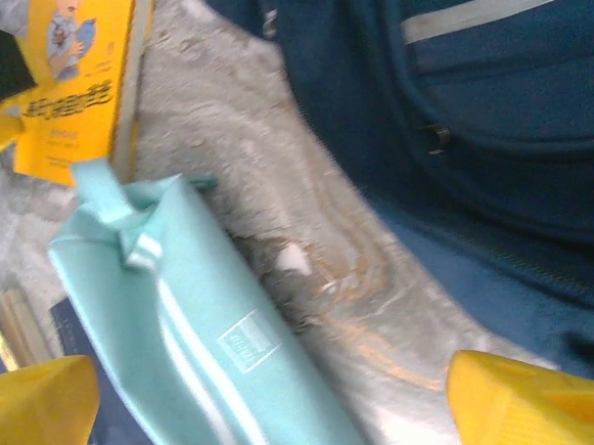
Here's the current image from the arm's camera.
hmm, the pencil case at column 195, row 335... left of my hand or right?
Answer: left
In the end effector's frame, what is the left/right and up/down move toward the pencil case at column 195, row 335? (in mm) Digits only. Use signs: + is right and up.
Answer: -41, -78
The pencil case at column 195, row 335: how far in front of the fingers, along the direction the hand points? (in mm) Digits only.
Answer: 100
